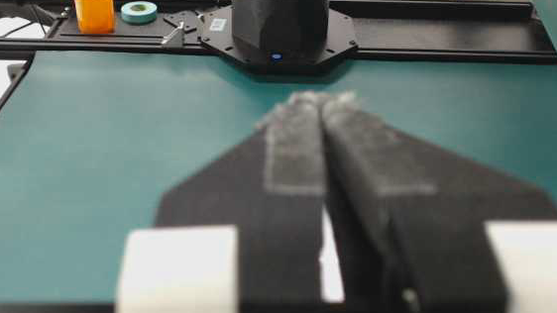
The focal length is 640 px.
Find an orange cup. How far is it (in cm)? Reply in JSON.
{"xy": [93, 6], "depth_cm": 79.8}
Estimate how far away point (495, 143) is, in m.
0.66
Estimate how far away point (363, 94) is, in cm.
73.0
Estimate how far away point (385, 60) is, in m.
0.81
